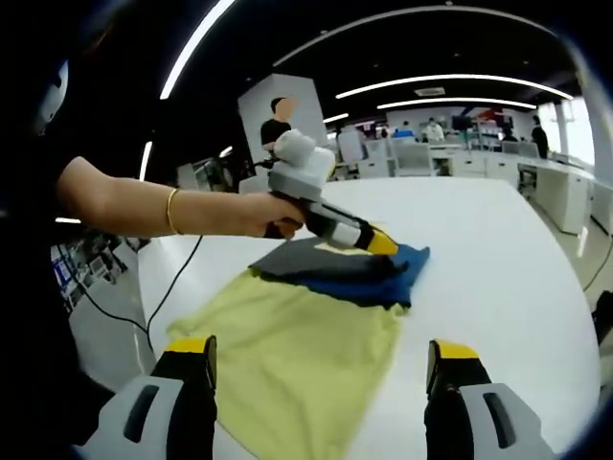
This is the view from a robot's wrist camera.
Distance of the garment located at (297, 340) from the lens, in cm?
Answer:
23.9 centimeters
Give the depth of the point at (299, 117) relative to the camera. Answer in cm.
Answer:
279.3 centimeters
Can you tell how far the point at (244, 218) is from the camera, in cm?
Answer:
24.0 centimeters
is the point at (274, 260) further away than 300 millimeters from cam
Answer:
Yes
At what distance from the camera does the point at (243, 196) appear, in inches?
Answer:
9.6 inches
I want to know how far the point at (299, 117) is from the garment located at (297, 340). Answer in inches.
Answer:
132.4 inches
